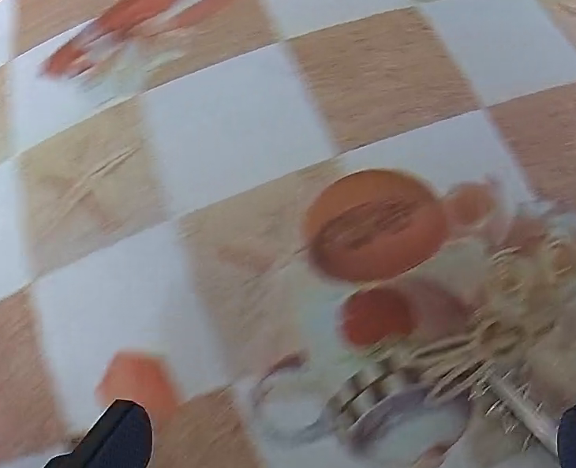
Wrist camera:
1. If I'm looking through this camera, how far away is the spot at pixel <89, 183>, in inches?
7.5 inches
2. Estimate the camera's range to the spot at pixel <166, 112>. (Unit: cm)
19.7 centimeters
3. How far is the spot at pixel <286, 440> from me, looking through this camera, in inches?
6.0 inches
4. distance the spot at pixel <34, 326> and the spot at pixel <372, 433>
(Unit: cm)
13.4 centimeters
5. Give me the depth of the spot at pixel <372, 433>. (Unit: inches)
5.9 inches
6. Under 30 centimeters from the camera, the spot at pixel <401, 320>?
yes
